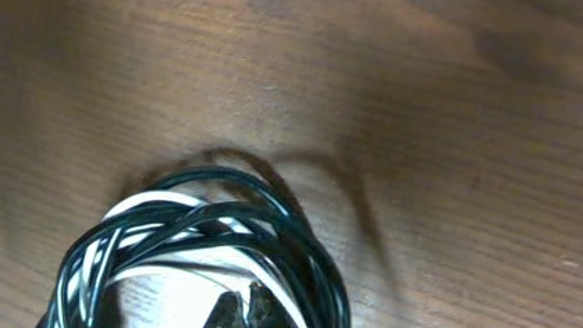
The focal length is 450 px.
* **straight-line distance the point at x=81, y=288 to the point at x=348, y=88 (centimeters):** 12
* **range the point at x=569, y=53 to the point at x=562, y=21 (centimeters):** 1
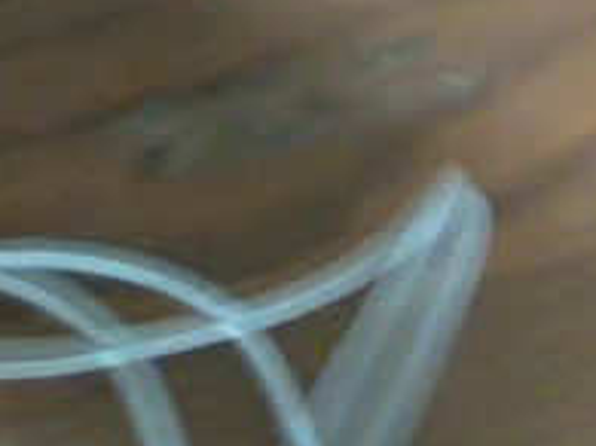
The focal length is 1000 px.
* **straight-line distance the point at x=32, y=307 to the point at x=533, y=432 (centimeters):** 11
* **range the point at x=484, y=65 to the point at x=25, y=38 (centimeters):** 10
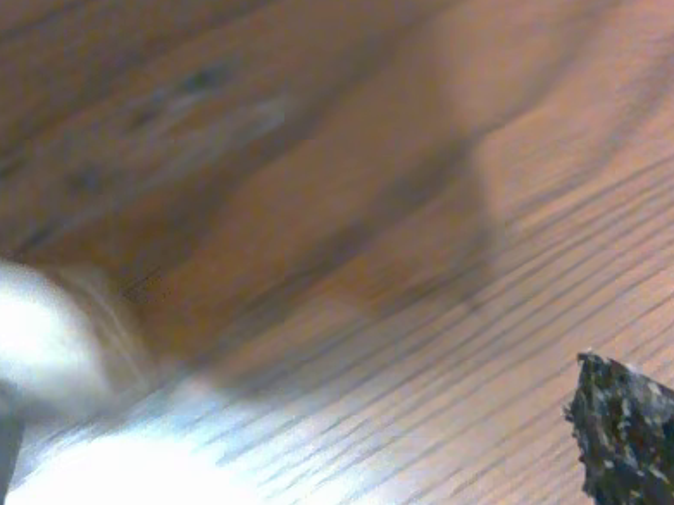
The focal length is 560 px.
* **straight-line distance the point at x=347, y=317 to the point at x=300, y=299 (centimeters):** 1
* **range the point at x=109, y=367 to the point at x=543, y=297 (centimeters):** 9
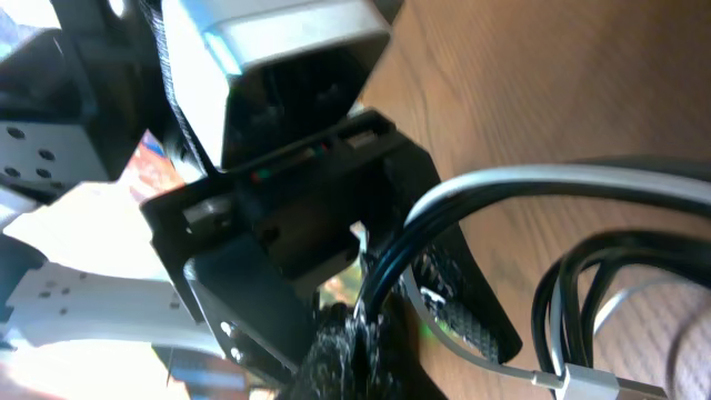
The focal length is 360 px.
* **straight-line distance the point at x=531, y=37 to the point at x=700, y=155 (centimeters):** 14
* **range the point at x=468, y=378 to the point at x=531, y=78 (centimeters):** 21
